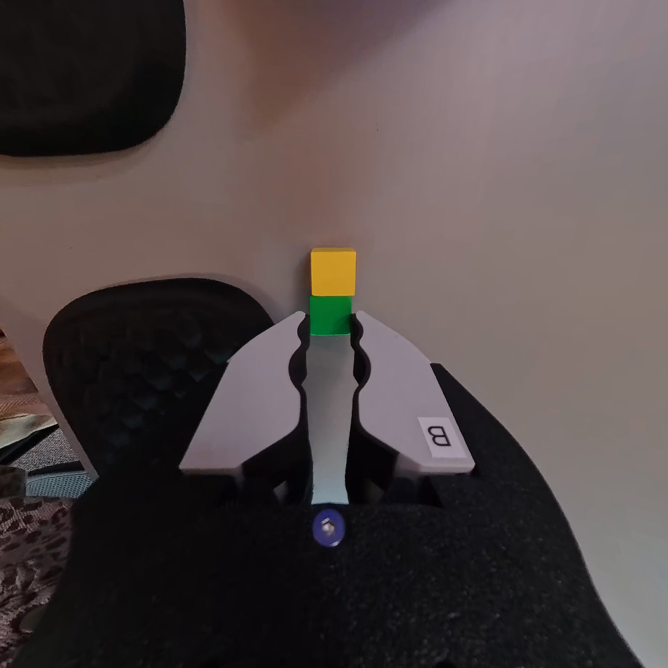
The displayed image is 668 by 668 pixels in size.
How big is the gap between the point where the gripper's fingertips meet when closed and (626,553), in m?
0.34

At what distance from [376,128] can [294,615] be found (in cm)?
15.8

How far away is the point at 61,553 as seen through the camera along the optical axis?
203 mm

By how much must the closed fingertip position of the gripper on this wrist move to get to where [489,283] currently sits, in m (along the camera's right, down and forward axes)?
(0.086, -0.019, 0.007)

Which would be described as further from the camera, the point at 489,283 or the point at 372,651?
the point at 489,283

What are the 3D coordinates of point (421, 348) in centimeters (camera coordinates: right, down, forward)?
(5.2, 0.8, 16.5)

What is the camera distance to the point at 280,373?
0.09 metres

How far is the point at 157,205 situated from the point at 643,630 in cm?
57.9

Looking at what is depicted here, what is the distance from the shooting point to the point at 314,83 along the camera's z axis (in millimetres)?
117

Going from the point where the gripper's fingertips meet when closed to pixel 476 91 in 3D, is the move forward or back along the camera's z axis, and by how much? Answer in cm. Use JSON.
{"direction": "back", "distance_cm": 2.5}

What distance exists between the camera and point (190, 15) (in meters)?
0.11

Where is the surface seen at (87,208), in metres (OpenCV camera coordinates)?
(-0.116, -0.059, 0.132)

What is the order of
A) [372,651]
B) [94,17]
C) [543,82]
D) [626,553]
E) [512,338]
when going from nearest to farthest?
[372,651]
[94,17]
[543,82]
[512,338]
[626,553]

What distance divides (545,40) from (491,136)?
3.6cm

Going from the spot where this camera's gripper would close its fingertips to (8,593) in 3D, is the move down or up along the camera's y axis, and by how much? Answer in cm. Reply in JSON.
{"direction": "down", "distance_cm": 17.1}

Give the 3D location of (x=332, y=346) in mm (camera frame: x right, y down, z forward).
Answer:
(-1, 7, 163)

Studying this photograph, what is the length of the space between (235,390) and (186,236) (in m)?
0.10

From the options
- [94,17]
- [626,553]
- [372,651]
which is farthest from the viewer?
[626,553]

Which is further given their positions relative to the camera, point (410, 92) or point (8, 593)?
point (8, 593)

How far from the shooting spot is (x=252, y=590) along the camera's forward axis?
4.3cm

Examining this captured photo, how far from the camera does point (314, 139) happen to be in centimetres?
12.5

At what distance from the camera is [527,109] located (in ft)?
0.40

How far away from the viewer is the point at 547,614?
4.1cm

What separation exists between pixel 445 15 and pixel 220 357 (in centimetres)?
17.4

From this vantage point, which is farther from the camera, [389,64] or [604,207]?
[604,207]

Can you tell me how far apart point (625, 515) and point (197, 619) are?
33.4 centimetres

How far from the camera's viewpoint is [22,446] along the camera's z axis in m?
0.35
